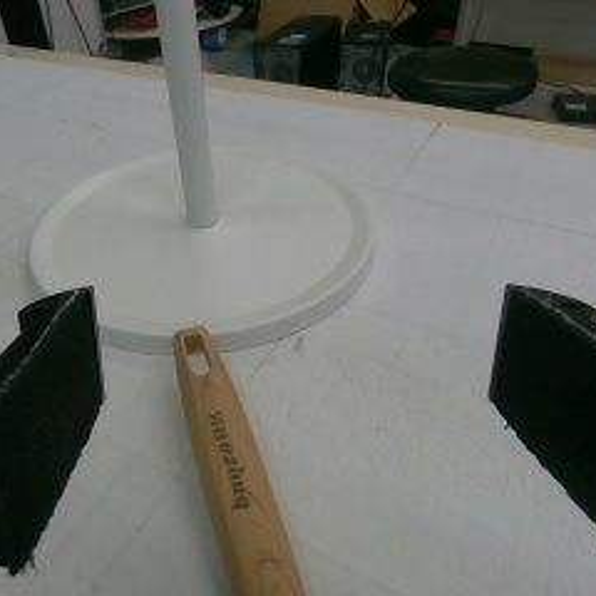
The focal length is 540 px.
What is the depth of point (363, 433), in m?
0.221
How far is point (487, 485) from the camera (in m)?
0.201
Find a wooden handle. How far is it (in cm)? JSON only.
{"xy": [239, 495], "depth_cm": 18.1}
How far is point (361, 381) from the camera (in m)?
0.243
